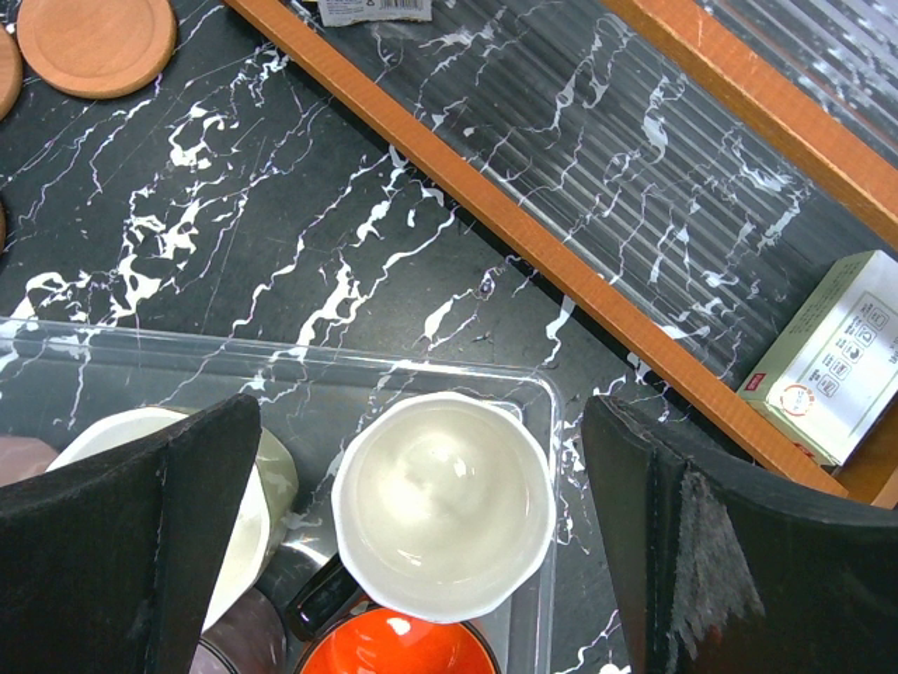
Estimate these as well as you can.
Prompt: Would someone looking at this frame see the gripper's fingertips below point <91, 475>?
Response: No.

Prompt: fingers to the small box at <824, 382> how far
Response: 258mm.

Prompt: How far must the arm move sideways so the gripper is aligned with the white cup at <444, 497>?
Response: 6mm to the right.

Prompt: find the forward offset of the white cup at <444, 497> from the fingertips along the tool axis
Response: 16mm.

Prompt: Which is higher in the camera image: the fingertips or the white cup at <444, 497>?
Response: The fingertips.

